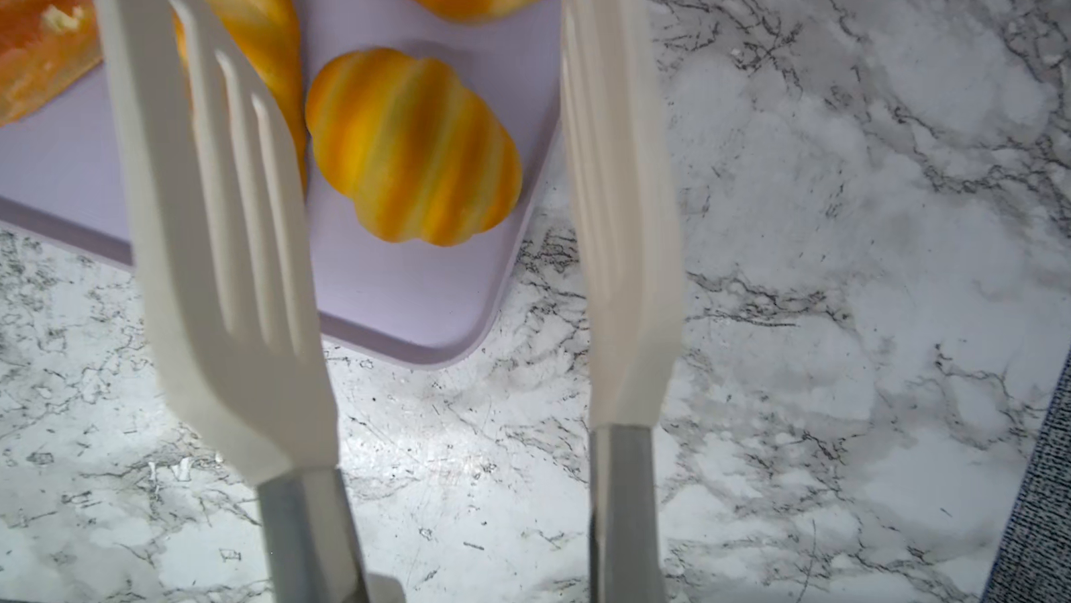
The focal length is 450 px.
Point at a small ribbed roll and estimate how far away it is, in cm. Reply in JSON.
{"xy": [412, 146], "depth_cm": 16.7}
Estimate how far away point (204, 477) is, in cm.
22.2
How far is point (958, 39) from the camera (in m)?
0.234
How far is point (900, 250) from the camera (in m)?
0.248
